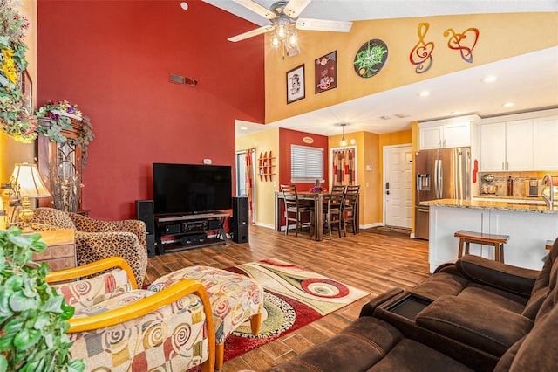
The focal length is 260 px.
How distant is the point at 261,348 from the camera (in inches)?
73.2

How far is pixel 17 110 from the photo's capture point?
165 cm

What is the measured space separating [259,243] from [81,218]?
9.39ft

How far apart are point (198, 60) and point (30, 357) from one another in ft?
17.8

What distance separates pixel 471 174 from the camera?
4.80 meters

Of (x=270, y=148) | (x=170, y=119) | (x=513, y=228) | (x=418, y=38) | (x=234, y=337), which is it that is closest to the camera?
(x=234, y=337)

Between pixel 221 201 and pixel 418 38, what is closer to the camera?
pixel 418 38

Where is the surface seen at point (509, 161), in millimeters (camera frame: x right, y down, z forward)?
(4214, -454, 4730)

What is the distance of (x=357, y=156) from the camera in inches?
261

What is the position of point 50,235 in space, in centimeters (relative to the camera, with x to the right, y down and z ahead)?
(-163, 35, 184)

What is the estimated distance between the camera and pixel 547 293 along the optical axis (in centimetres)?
114

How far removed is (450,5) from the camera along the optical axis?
300 cm

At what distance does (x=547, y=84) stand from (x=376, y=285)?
138 inches

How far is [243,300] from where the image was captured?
176cm

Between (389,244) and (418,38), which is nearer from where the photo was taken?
(418,38)

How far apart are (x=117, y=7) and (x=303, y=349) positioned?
5.41m

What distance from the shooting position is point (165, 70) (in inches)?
182

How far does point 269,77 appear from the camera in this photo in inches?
233

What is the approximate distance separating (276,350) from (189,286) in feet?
3.27

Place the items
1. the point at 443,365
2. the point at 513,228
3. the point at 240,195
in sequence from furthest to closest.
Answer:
the point at 240,195 > the point at 513,228 > the point at 443,365

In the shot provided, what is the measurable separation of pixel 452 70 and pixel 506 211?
5.76 feet

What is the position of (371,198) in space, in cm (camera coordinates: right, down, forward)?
(244, 33, 679)

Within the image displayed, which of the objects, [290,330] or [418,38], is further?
[418,38]
